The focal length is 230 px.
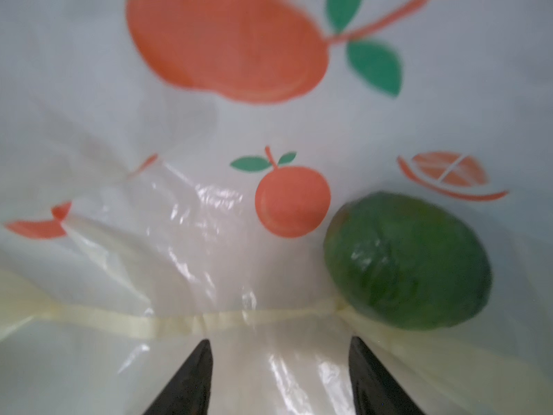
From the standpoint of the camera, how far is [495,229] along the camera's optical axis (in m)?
0.143

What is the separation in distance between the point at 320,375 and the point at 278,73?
0.192 metres

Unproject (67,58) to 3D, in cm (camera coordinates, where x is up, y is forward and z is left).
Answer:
(12.4, 21.3, 18.7)

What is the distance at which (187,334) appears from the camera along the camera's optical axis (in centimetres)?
15.1

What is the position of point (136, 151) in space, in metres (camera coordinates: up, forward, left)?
(0.040, 0.182, 0.108)

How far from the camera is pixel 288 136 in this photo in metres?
0.167

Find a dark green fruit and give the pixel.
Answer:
(406, 262)

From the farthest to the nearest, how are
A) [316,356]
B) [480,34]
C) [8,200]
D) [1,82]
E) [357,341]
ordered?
[1,82] → [8,200] → [480,34] → [316,356] → [357,341]

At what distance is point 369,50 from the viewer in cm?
17.1

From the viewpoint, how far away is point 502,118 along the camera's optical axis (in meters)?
0.153

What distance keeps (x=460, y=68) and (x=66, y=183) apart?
0.989 ft

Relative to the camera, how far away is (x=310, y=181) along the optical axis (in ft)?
0.522

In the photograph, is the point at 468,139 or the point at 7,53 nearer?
the point at 468,139

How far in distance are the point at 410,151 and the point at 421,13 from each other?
98 mm

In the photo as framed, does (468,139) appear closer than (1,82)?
Yes

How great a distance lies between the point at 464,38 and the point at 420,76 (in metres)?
0.040

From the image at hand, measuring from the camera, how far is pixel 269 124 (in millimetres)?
170

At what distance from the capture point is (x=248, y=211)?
0.161 m
